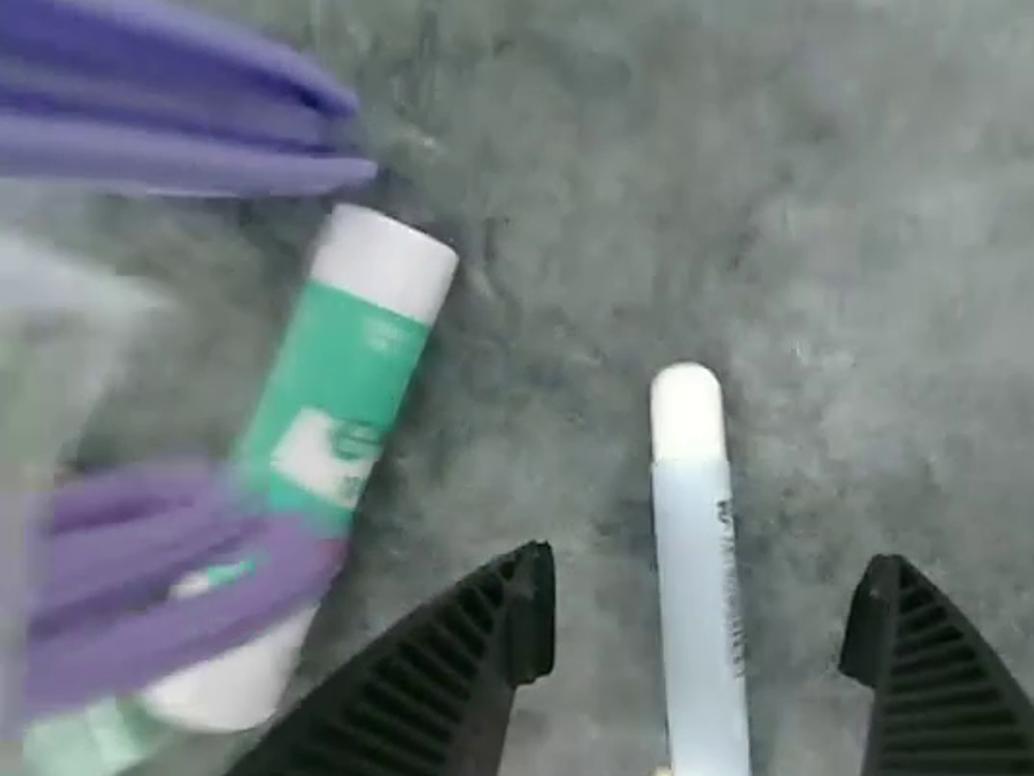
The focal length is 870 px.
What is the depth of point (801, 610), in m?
0.145
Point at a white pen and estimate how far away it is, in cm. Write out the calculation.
Location: (691, 491)
Edge pixels: (662, 631), (740, 627)
Size in the image = sqrt((740 - 662)**2 + (631 - 627)**2) = 78 px
Physical size ~ 1.3 cm
Depth = focal length * physical size / size in the image = 870 * 1.3 / 78 = 14.5 cm
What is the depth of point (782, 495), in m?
0.148
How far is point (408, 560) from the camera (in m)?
0.151
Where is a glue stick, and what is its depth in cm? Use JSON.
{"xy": [342, 412], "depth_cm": 13.9}
